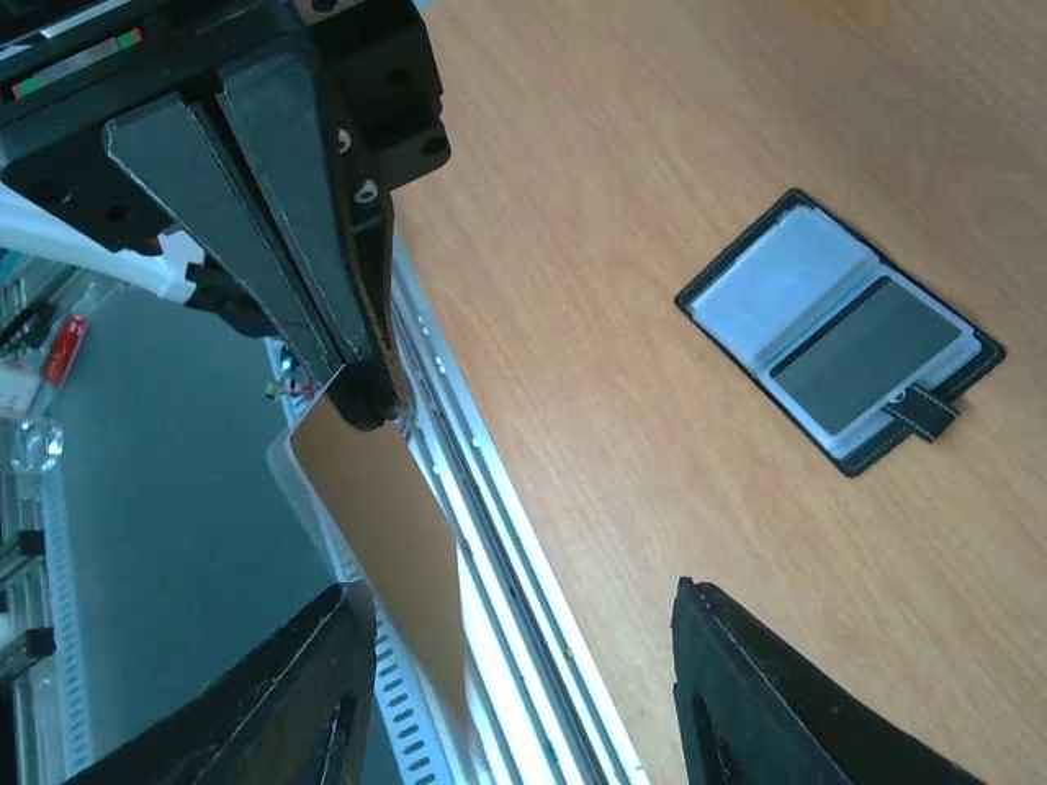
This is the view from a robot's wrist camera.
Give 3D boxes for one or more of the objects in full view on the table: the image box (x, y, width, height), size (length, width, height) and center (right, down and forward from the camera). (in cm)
- black card holder: [676, 188, 330, 290], [13.1, 10.3, 1.9], [18.3, -2.3, 36.9] cm

